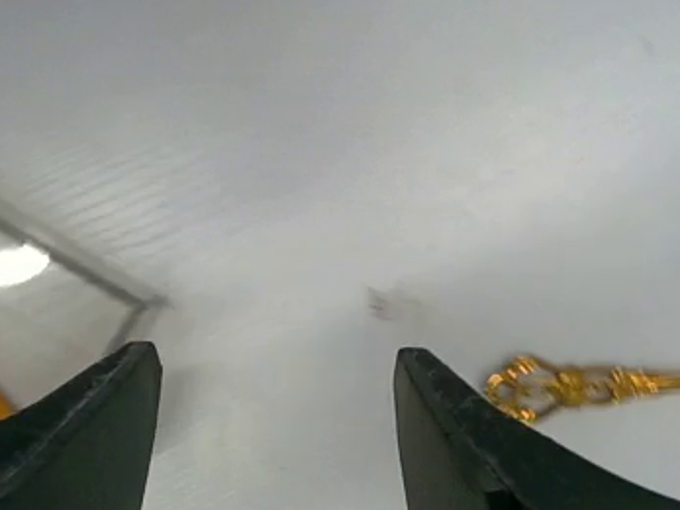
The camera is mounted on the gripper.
(1) How far does the camera sit from the point at (34, 216)?
Solution: 27.0 cm
(2) I'd like the distance from the camera to the point at (89, 336).
Solution: 27.1 cm
(3) From this vantage point, how far off is the point at (145, 222)?
Solution: 27.4 cm
(4) Please verify whether the lens is less than 50 cm from the point at (445, 322). Return a boolean.
Solution: true
(5) Depth of the point at (447, 130) from the viewer?
Solution: 28.7 cm
(6) Give me the range from the camera to the point at (445, 71).
Solution: 28.7 cm
(7) Distance of the point at (426, 16) from the lens?
Solution: 28.7 cm
